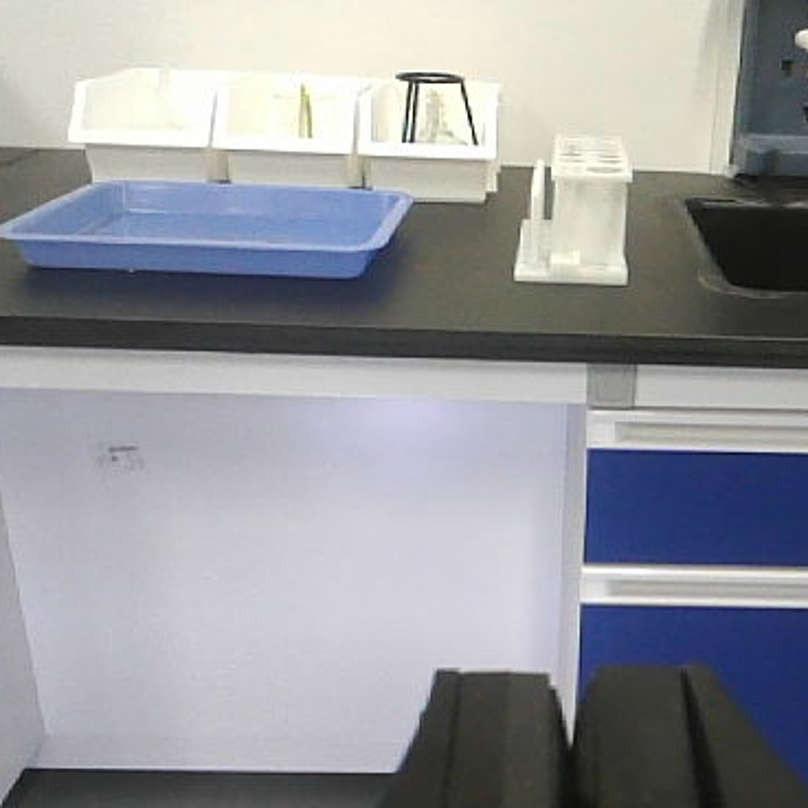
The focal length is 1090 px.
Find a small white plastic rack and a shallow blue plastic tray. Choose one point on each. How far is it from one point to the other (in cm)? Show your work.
Small white plastic rack: pixel (576, 244), depth ≈ 96.7 cm
Shallow blue plastic tray: pixel (214, 222), depth ≈ 111.0 cm
Offset across the image ≈ 36.9 cm
Depth offset = 111.0 − 96.7 = 14.3 cm
Straight-line distance = √(offset across the image² + depth offset²) = √(36.9² + 14.3²) = 39.6 cm
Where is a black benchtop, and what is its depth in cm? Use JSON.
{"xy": [440, 295], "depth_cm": 90.3}
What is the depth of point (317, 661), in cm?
138.0
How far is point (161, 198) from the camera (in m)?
1.123
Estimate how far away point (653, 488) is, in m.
0.900
